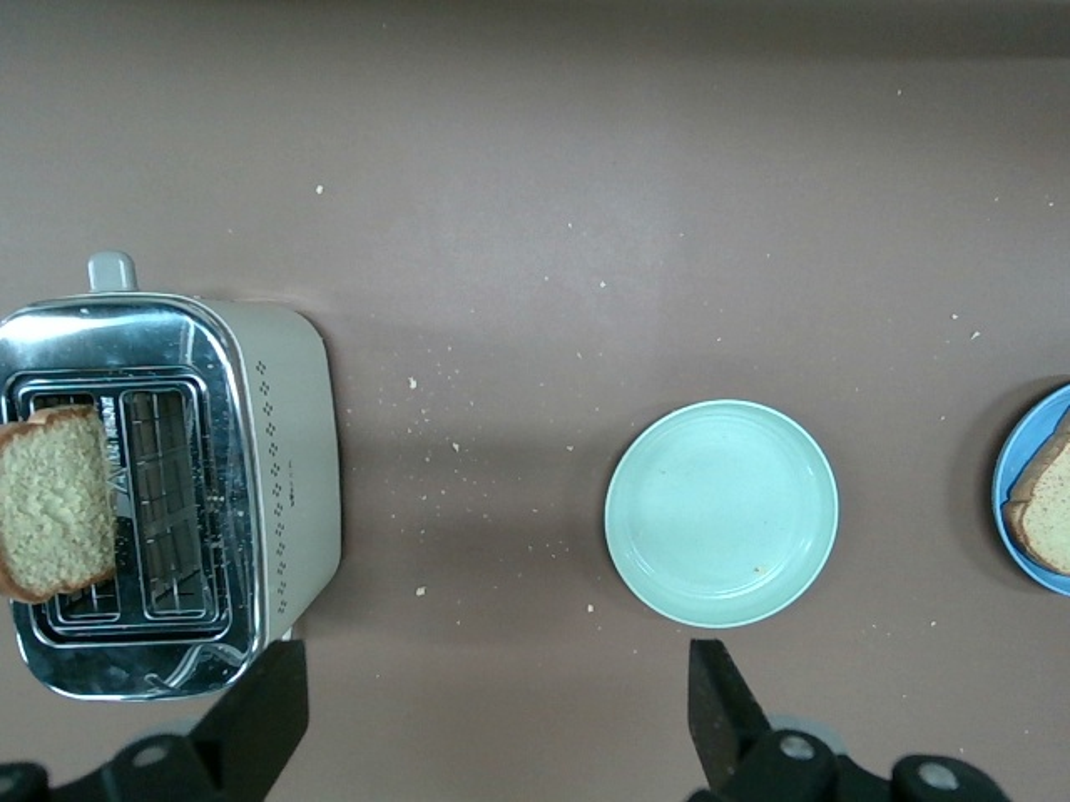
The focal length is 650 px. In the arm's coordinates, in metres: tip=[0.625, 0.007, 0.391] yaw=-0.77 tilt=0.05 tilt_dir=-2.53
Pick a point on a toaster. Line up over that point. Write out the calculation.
Toaster: at (209, 391)
Spot straight below the gripper: (533, 415)
Offset right in the image ≈ -0.181 m
Offset up in the image ≈ 0.046 m
Image right, in the arm's axes = (cos(yaw), sin(yaw)) = (cos(-0.77), sin(-0.77)) = (0.718, -0.696)
Image up, in the arm's axes = (-sin(yaw), cos(yaw)) = (0.696, 0.718)
Move = offset right × image right + offset up × image up = -0.181 × (0.718, -0.696) + 0.046 × (0.696, 0.718) = (-0.098, 0.159) m
New position = tip + move = (0.625, 0.007) + (-0.098, 0.159) = (0.527, 0.166) m
Distance to move = √((-0.098)² + 0.159²) = 0.187 m
Lined up already (within 0.02 m)? 0.187 ≥ 0.02, so no
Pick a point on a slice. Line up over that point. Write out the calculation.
Slice: at (57, 522)
Spot straight below the gripper: (533, 415)
Offset right in the image ≈ -0.266 m
Offset up in the image ≈ -0.024 m
Image right, in the arm's axes = (cos(yaw), sin(yaw)) = (cos(-0.77), sin(-0.77)) = (0.718, -0.696)
Image up, in the arm's axes = (-sin(yaw), cos(yaw)) = (0.696, 0.718)
Move = offset right × image right + offset up × image up = -0.266 × (0.718, -0.696) + (-0.024) × (0.696, 0.718) = (-0.208, 0.168) m
New position = tip + move = (0.625, 0.007) + (-0.208, 0.168) = (0.417, 0.175) m
Distance to move = √((-0.208)² + 0.168²) = 0.267 m
Lined up already (within 0.02 m)? 0.267 ≥ 0.02, so no
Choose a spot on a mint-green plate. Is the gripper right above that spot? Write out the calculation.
Mint-green plate: at (723, 505)
Spot straight below the gripper: (533, 415)
Offset right in the image ≈ 0.164 m
Offset up in the image ≈ -0.082 m
Image right, in the arm's axes = (cos(yaw), sin(yaw)) = (cos(-0.77), sin(-0.77)) = (0.718, -0.696)
Image up, in the arm's axes = (-sin(yaw), cos(yaw)) = (0.696, 0.718)
Move = offset right × image right + offset up × image up = 0.164 × (0.718, -0.696) + (-0.082) × (0.696, 0.718) = (0.061, -0.173) m
New position = tip + move = (0.625, 0.007) + (0.061, -0.173) = (0.686, -0.166) m
Distance to move = √(0.061² + (-0.173)²) = 0.183 m
Lined up (within 0.02 m)? 0.183 ≥ 0.02, so no
